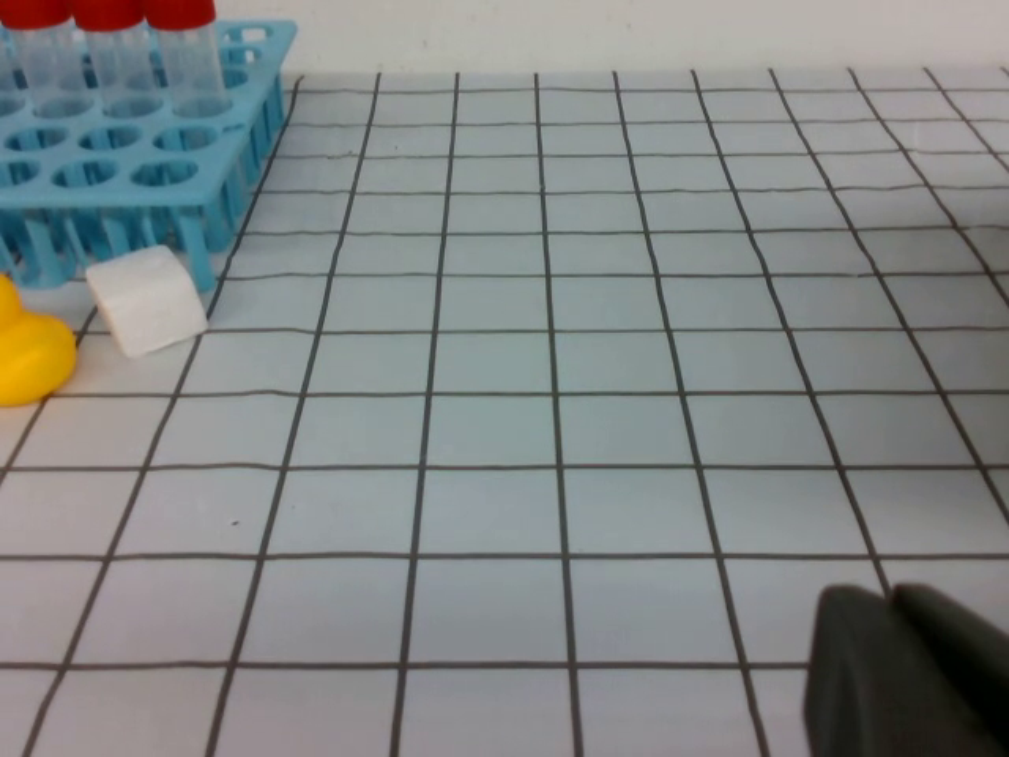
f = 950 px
The distance between the lens and the white cube is 0.355 m.
The real width of the white cube is roughly 0.034 m.
